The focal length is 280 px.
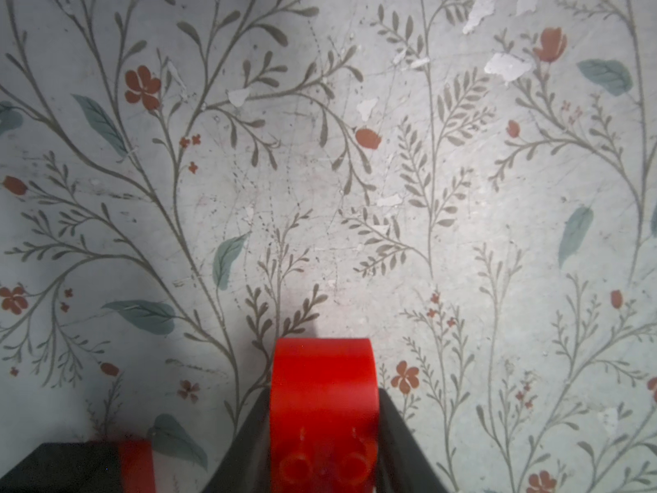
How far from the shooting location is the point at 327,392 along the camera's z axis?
0.080 meters

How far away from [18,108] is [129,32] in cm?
5.5

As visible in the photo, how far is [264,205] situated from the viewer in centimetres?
11.7

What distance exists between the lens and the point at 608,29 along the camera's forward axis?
112 millimetres

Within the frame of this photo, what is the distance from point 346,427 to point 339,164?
3.49 inches

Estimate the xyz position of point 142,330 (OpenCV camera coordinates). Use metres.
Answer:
(-0.085, 0.036, 0.123)

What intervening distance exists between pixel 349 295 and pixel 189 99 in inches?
4.02

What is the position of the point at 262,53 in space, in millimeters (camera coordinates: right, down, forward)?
(-27, -72, 110)

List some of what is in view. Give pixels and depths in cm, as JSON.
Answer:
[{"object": "red lego brick", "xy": [323, 397], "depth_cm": 7.9}]

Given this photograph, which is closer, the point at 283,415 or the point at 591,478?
the point at 283,415

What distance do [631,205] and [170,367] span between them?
0.705ft

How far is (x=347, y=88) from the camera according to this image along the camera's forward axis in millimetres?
112

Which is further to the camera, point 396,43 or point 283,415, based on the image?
point 396,43

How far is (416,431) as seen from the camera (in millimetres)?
133

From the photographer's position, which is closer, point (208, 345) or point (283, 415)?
point (283, 415)

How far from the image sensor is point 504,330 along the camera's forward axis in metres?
0.127

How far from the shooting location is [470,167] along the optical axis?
11.7 centimetres

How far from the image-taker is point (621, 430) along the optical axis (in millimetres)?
135
